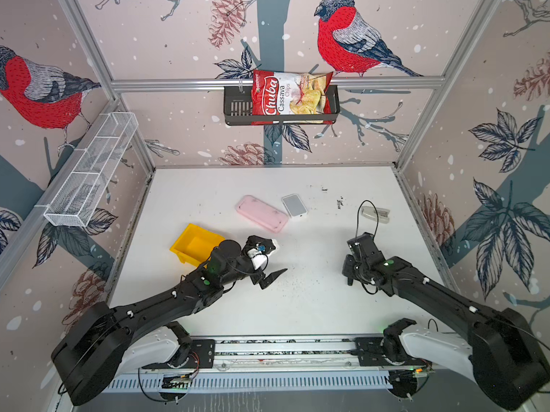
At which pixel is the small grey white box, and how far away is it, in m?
(294, 207), 1.062 m
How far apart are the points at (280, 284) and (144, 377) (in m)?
0.461
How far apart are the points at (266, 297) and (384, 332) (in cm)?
35.0
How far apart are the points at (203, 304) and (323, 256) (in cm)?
49.5
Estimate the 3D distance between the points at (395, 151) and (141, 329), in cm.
120.8
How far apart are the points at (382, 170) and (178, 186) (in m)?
0.938
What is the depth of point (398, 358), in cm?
67.3
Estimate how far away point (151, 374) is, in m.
0.719
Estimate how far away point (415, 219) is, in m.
1.063
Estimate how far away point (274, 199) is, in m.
1.091
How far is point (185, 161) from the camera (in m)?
1.252
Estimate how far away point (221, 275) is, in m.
0.624
